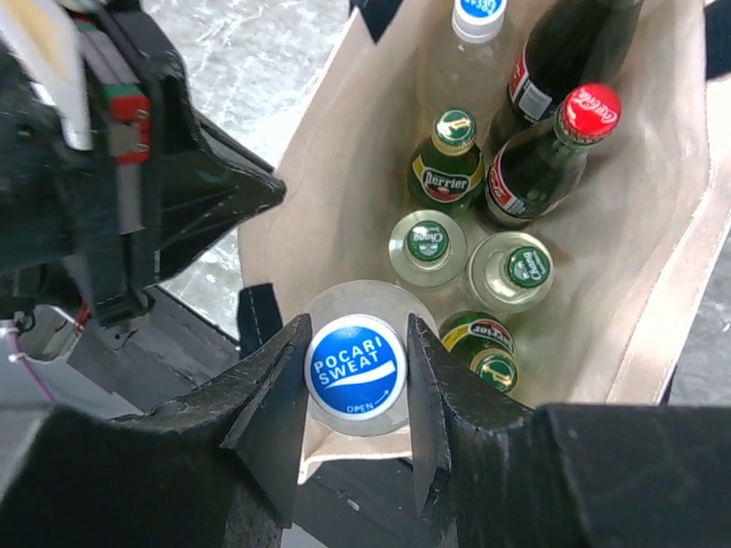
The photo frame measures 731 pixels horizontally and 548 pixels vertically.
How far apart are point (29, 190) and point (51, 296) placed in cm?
42.8

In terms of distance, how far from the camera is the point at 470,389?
0.281 ft

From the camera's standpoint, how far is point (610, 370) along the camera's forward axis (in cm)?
22.2

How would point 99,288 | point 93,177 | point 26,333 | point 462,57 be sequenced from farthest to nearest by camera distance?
1. point 26,333
2. point 462,57
3. point 99,288
4. point 93,177

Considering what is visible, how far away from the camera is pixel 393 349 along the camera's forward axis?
0.126 metres

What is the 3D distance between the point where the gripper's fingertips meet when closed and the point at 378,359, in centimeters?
2.5

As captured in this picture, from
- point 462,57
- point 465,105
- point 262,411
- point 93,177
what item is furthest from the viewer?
point 465,105

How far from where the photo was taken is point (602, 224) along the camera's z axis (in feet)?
1.057

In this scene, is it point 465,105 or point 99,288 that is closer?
point 99,288

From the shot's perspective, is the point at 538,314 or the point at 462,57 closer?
the point at 462,57

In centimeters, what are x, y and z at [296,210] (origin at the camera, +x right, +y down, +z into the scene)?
(-4.5, -3.5, 25.8)

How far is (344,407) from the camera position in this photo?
0.125 metres

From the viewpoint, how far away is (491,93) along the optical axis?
0.321 metres

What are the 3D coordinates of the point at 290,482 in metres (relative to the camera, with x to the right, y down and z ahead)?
(-0.021, 0.053, 0.111)

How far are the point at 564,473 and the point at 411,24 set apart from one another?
294 mm

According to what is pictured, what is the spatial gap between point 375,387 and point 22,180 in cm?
10.5

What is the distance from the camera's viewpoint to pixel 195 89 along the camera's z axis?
0.501 metres

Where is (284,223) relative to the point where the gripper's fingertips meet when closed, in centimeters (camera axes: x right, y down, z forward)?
(-4.5, -4.6, 10.3)

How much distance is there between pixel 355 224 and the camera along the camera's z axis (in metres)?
0.347

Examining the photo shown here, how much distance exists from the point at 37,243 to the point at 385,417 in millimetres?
109

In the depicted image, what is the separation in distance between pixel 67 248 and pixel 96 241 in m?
0.014

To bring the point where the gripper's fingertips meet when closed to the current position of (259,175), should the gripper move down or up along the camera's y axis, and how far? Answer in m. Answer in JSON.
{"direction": "up", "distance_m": 0.061}

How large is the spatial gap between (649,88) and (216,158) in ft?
0.814

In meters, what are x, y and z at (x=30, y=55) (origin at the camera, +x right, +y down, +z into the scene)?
(-0.066, -0.041, 0.085)

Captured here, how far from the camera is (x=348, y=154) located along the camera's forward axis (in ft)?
0.968

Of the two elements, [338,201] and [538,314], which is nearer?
[338,201]

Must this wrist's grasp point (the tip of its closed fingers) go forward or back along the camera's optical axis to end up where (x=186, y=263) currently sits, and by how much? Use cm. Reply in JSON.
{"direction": "forward", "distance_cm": 4.1}
